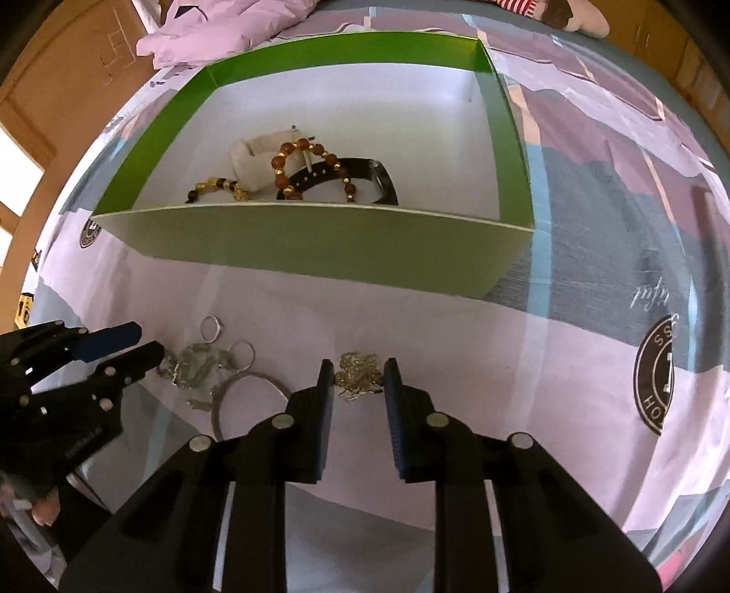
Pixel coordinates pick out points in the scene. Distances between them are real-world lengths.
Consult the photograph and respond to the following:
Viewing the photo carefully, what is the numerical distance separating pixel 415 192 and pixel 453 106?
12.2 centimetres

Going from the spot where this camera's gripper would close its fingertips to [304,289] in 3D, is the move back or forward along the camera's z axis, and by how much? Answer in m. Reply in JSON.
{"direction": "forward", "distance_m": 0.037}

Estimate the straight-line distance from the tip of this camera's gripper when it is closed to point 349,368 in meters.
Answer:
0.007

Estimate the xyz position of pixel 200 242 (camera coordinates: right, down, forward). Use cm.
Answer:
(-9.7, -3.2, 14.7)

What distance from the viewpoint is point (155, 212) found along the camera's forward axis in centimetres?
11.5

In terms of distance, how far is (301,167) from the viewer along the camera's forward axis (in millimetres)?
176

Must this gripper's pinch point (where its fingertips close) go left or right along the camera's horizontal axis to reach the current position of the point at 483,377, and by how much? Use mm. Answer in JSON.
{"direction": "right", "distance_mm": 64}

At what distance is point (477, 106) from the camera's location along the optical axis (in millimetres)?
179

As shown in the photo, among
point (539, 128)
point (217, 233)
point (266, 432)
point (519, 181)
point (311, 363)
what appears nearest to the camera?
point (266, 432)

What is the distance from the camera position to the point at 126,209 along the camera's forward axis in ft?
0.544

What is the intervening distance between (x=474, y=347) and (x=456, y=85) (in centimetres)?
23.0

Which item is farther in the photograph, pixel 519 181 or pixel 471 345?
pixel 471 345

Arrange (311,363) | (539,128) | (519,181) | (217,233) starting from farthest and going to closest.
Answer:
(539,128), (311,363), (217,233), (519,181)

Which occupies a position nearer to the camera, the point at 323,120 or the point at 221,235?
the point at 221,235

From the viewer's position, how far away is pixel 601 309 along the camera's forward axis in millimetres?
134

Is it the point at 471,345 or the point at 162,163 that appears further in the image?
the point at 162,163

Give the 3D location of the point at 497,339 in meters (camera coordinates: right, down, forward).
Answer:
(0.076, 0.023, 0.141)

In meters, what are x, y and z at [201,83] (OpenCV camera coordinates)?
(-0.170, -0.227, 0.197)

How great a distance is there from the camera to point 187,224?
12.4 cm

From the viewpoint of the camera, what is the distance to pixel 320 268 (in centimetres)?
15.5

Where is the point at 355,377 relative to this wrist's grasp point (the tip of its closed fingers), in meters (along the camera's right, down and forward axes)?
(-0.004, 0.002, 0.000)

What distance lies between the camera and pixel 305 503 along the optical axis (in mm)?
123

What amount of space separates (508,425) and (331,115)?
27.7cm

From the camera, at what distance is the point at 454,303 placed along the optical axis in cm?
15.1

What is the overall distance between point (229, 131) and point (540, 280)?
317 millimetres

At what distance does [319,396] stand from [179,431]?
0.133m

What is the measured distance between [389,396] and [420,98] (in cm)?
25.9
